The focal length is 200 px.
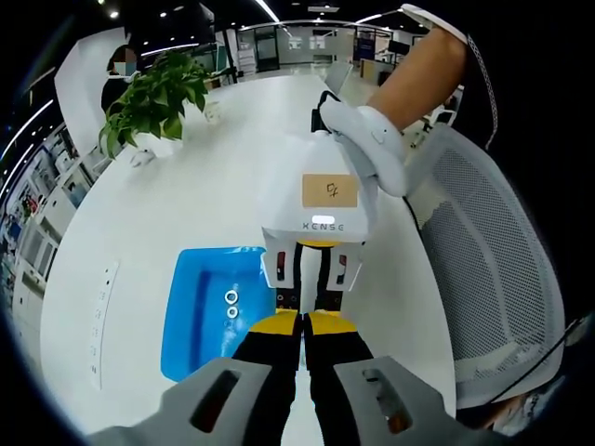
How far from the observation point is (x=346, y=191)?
3.41 inches

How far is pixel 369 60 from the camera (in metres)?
3.279

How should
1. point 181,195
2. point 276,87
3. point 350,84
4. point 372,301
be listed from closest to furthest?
point 372,301, point 181,195, point 276,87, point 350,84

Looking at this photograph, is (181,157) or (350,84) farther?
(350,84)

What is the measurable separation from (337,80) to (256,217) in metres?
0.973

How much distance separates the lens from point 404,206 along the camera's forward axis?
320mm

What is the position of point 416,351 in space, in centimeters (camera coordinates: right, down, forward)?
(14.1, 15.8, 17.3)

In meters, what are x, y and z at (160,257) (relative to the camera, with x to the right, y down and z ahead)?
(-0.247, 0.060, 0.277)

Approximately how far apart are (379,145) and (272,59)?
6.810m

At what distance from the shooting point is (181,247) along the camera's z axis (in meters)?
0.289

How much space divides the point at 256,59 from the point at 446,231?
683.6 centimetres

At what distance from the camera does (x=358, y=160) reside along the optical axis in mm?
89

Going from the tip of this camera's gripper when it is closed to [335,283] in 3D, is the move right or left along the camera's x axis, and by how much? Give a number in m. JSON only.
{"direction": "right", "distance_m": 0.026}

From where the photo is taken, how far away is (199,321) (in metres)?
0.211

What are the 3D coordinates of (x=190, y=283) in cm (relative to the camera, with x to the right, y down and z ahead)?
(-14.9, 8.0, 22.4)

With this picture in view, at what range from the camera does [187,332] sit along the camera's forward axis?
19.0cm

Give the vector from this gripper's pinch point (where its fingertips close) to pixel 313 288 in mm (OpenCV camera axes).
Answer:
(12, 24, 126)

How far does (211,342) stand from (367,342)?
19.1cm

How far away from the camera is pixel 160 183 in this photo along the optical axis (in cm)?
41.7

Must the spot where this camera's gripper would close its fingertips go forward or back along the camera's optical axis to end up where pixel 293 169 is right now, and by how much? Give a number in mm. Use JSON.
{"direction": "back", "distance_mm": 24}

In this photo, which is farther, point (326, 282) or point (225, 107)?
point (225, 107)

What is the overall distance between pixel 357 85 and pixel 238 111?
404.4cm

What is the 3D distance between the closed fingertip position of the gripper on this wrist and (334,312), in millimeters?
64

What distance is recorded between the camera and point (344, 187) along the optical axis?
0.284 ft

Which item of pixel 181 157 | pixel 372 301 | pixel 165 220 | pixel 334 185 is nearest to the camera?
pixel 334 185

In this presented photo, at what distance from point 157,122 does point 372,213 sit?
0.561m

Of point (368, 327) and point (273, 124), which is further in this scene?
point (273, 124)
